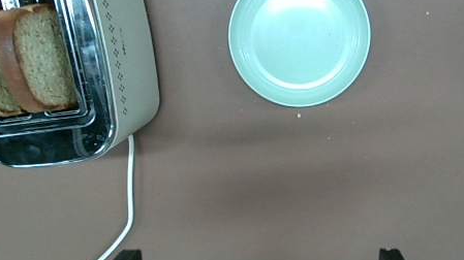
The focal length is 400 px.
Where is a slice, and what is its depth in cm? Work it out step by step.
Position in the image: (30, 44)
Edges: (22, 7), (44, 109)
Span in pixels = √((44 - 22)² + (109 - 7)²) = 104 px
Actual span ≈ 9.9 cm
Distance = focal length · actual span / span in pixels = 400 · 9.9 / 104 = 38.1 cm
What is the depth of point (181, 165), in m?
0.618
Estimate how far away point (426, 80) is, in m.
0.598
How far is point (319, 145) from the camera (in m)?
0.615
